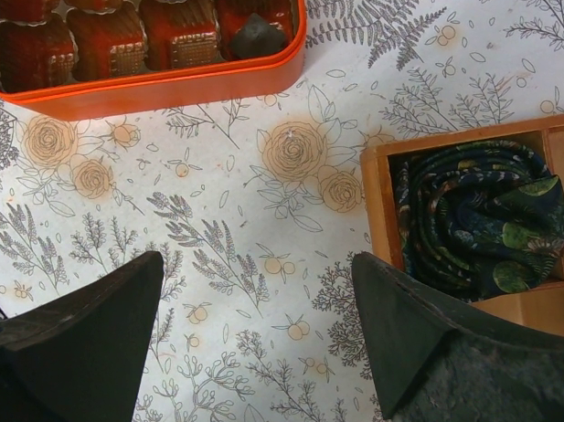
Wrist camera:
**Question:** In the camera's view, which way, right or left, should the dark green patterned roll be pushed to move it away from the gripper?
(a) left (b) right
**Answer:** (b)

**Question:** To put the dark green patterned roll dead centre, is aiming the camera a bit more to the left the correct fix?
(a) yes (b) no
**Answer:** (b)

